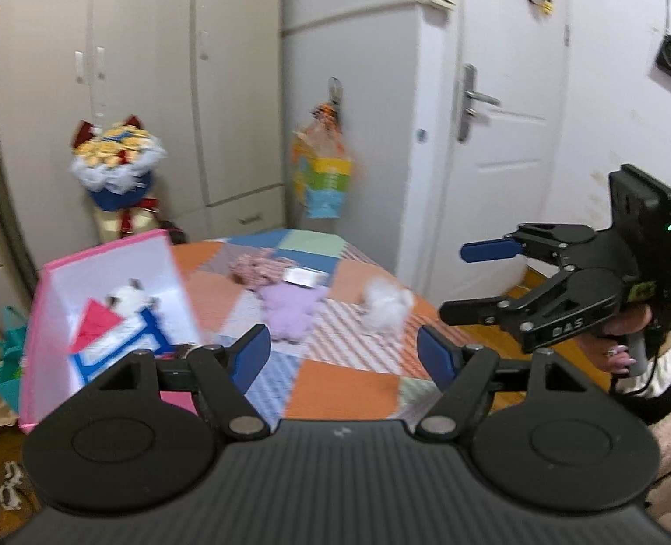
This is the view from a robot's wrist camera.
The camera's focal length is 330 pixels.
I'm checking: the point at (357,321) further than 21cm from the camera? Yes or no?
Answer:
yes
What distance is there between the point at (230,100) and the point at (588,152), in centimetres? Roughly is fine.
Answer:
Somewhere around 153cm.
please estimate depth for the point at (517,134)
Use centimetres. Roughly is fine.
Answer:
Somewhere near 96cm.
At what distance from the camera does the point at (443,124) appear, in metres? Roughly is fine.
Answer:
I'd estimate 0.77m.
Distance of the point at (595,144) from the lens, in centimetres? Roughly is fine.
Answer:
103cm, roughly.
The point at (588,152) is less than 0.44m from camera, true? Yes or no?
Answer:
no
